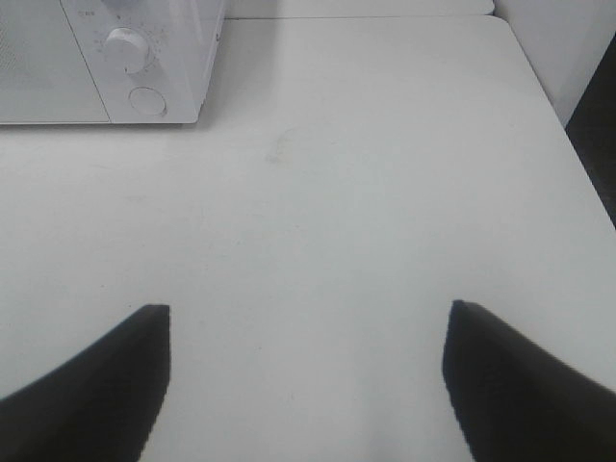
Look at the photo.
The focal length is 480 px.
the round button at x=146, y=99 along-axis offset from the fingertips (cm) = 40.3
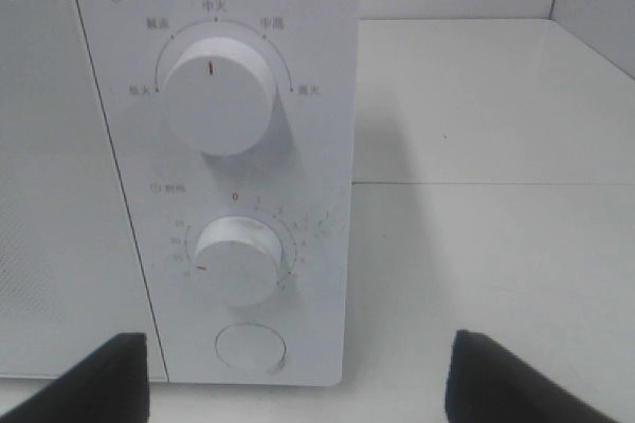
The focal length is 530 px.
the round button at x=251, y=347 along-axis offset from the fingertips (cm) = 12.7
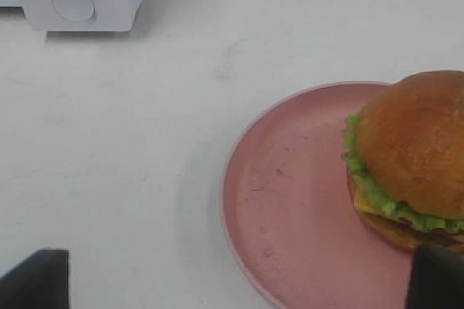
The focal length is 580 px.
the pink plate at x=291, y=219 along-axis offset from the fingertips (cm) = 25.4
